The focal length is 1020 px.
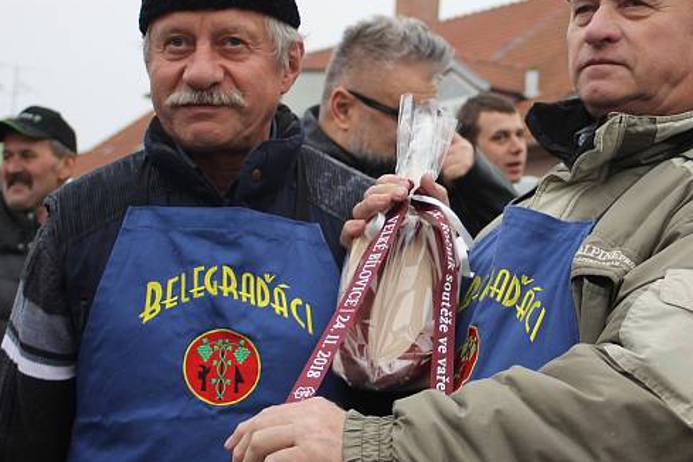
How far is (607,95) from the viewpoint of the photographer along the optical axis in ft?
6.98

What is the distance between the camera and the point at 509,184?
12.8ft

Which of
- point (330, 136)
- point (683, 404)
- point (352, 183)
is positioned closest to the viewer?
point (683, 404)

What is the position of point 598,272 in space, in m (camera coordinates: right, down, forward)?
(0.44, 0.07, 1.76)

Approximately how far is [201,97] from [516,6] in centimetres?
2833

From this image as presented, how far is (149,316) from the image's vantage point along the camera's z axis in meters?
2.15

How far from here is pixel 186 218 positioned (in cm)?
223

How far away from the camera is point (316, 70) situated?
21888 mm

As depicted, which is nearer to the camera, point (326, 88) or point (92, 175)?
point (92, 175)

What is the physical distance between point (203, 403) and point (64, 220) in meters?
0.52

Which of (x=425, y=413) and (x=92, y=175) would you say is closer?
(x=425, y=413)

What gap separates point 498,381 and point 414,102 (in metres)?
1.17

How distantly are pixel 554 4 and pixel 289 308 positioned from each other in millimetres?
27044

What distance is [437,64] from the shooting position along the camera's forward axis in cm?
383

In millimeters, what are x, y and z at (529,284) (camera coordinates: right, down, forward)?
(357, 104, 1982)

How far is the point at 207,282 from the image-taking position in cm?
216

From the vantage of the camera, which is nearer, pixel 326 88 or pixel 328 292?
pixel 328 292

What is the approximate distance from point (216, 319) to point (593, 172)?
0.83 m

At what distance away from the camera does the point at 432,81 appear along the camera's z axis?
3841mm

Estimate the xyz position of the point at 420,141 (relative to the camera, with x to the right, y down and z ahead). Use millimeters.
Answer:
(178, -217, 2455)

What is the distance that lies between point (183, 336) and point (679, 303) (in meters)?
1.02

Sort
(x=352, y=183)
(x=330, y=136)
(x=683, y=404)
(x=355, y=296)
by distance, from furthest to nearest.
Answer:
(x=330, y=136), (x=352, y=183), (x=355, y=296), (x=683, y=404)

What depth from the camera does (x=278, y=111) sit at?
2.55m
